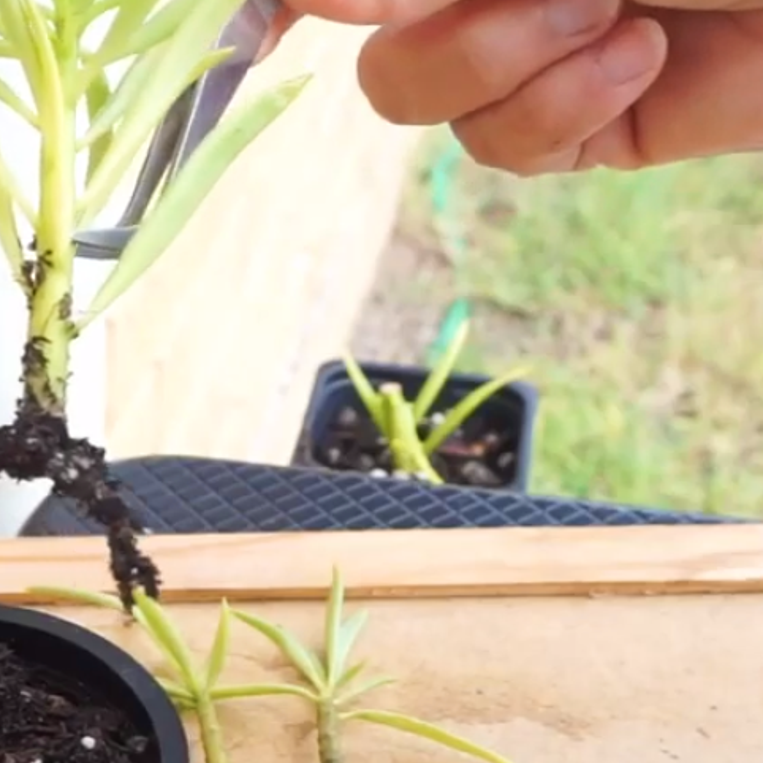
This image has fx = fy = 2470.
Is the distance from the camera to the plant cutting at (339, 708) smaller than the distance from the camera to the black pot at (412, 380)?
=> yes
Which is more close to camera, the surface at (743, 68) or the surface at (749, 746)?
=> the surface at (749, 746)
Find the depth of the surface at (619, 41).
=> 0.671 m
